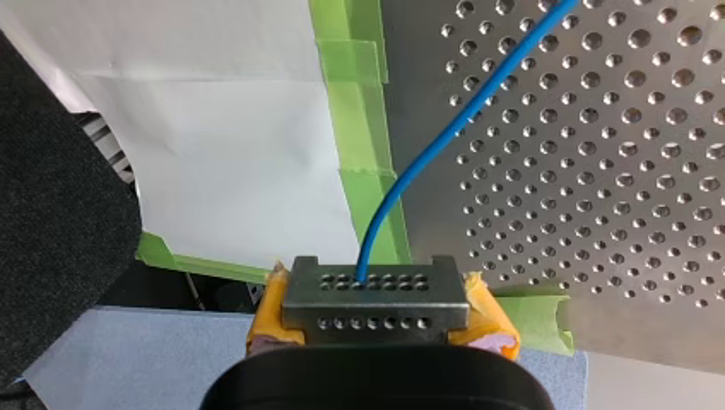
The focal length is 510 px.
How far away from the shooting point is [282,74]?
13.12 inches

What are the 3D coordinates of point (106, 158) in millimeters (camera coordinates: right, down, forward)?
(-264, -63, 529)

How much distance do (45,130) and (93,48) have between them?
10.4cm

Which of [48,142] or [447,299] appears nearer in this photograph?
[447,299]

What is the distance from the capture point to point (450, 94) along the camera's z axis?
11.58 inches

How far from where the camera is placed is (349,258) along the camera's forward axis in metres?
0.43

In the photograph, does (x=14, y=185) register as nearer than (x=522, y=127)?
No

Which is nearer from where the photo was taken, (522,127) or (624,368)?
(522,127)

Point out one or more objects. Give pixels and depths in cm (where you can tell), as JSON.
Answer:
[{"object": "green tape", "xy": [359, 128], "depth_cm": 33.4}, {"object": "blue cable", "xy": [453, 128]}, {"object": "desk", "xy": [599, 171], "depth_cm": 28.9}]

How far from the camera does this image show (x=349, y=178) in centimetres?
36.6

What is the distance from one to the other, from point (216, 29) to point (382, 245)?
0.19 m

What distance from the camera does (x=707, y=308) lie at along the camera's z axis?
321 millimetres

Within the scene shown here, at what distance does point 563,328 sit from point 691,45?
0.22 meters

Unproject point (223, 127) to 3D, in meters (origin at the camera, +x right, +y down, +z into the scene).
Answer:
(-0.109, -0.071, 0.396)

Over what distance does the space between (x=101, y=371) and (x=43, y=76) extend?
1.030 ft

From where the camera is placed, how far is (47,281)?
463 mm

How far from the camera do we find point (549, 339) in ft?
1.21

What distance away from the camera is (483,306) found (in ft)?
0.40
